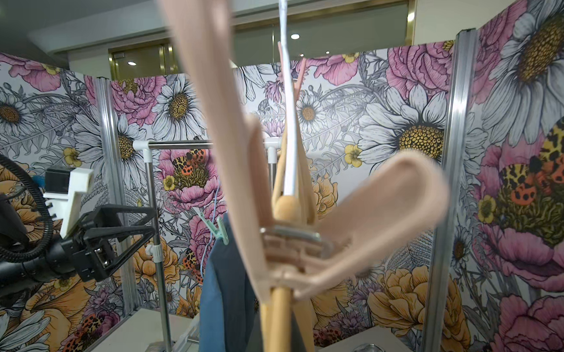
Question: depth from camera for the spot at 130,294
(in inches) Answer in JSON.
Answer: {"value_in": 38.1}

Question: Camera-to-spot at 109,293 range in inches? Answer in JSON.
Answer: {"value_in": 35.4}

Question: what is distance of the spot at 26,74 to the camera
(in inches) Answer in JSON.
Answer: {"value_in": 25.1}

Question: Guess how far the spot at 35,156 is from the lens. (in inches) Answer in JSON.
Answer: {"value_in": 25.9}

